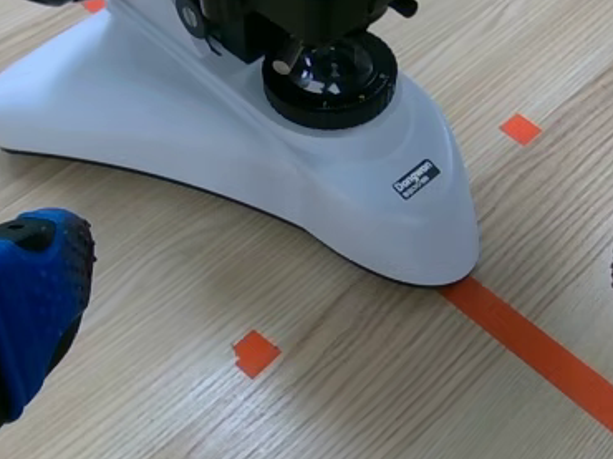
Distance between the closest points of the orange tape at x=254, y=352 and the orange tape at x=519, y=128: 195 millimeters
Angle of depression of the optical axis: 54°
